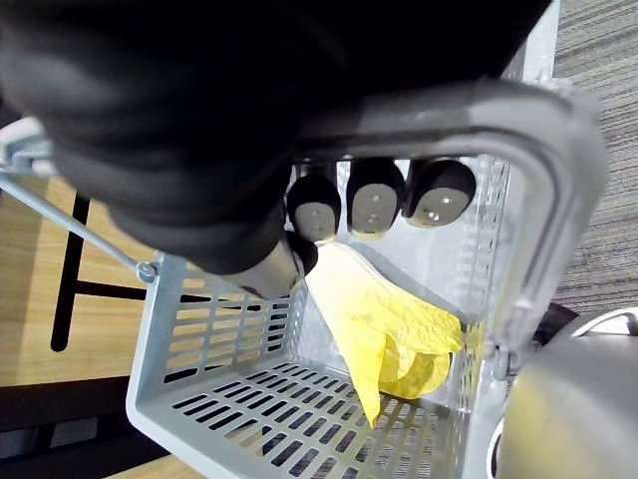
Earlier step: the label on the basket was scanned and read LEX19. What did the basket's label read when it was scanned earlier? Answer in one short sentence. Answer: The label read LEX19.
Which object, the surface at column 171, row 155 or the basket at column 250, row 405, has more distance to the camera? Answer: basket at column 250, row 405
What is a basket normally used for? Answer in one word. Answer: Storage
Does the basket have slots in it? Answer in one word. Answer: Yes
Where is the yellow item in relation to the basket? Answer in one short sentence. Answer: The yellow item is inside the basket.
